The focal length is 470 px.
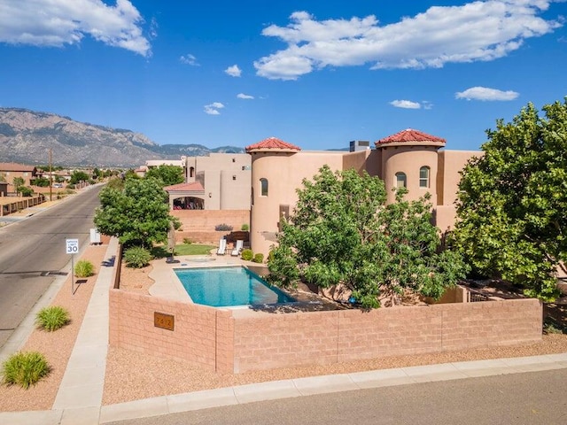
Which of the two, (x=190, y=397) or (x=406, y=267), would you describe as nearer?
(x=190, y=397)

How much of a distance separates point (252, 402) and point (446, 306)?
706cm

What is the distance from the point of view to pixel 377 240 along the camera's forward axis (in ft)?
50.3

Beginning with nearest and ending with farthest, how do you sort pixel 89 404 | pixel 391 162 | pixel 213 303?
pixel 89 404 < pixel 213 303 < pixel 391 162

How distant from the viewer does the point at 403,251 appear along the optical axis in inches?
599

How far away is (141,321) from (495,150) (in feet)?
48.2

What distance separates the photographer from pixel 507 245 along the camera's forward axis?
54.2ft

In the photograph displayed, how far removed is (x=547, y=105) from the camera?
58.9 ft

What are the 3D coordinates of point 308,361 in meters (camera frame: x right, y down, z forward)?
(0.75, 4.46, 14.00)

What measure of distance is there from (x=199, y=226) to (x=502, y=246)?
33.9 meters

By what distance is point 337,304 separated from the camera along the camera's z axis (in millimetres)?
20047

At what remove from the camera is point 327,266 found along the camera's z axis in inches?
574

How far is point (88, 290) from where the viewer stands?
22875mm

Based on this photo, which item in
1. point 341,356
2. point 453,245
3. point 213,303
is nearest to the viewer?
point 341,356

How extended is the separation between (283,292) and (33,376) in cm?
1342

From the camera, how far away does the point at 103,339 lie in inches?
632

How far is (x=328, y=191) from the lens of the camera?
1641cm

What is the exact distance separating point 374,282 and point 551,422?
18.3 feet

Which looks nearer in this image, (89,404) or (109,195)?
(89,404)

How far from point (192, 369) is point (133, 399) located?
2085 mm

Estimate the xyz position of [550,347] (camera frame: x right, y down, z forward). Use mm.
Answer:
(9119, 4613, 15992)

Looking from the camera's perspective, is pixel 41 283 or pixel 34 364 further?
pixel 41 283

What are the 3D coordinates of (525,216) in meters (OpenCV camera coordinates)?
(8.61, 0.14, 16.64)
